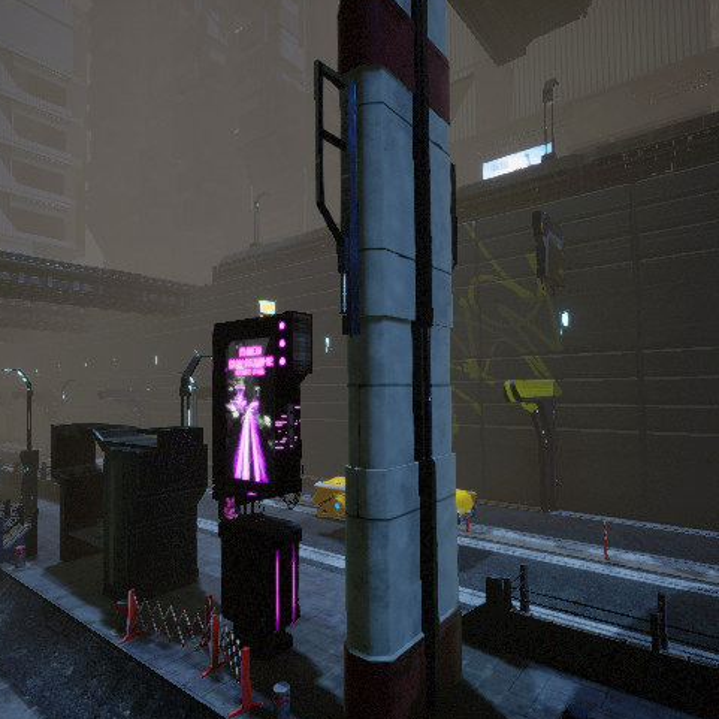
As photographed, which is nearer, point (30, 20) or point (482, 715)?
point (482, 715)

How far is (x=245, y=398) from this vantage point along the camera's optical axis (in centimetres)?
913

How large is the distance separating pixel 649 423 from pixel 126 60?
8598cm

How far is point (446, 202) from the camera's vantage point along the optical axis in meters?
7.87

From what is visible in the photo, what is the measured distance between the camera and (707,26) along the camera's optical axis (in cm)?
2823

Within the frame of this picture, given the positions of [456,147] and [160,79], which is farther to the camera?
[160,79]

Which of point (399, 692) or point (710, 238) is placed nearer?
point (399, 692)

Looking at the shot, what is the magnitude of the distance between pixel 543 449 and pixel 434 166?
521 inches

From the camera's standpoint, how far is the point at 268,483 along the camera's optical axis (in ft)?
28.2

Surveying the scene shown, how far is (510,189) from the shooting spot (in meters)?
20.4

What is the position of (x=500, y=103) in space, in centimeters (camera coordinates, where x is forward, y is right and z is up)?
(3630, 1069, 1930)

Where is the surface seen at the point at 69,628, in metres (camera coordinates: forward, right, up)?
(10.08, -6.06, -5.65)

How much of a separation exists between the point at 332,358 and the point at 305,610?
1651cm

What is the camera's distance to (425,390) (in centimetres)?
699

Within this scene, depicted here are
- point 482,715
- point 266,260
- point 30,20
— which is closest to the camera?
point 482,715

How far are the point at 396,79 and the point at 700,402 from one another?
1476 cm

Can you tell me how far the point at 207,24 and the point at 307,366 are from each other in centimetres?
6209

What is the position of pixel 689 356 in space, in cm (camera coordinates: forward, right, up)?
(1552, 1094, 8)

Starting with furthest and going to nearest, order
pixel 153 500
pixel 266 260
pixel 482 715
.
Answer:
pixel 266 260, pixel 153 500, pixel 482 715

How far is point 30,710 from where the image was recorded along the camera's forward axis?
772 centimetres

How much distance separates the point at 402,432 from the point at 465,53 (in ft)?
136

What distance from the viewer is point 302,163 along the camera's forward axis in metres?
48.7

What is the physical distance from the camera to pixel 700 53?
27.9 m
